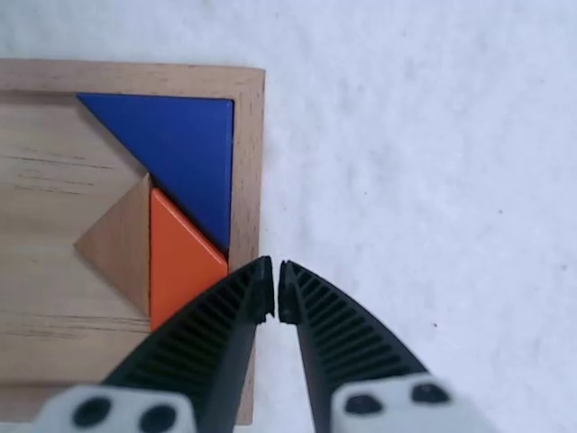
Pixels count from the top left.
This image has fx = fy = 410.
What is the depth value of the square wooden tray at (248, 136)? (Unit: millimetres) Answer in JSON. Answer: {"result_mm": 130}
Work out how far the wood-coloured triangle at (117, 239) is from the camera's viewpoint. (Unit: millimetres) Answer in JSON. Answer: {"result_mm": 132}
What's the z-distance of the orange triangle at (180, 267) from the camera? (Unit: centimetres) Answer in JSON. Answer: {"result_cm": 13}
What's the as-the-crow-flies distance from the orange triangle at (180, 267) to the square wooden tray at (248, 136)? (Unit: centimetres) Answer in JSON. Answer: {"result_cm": 5}
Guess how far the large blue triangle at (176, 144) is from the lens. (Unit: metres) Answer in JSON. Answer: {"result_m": 0.13}
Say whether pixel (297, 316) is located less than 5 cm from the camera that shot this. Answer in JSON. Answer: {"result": false}
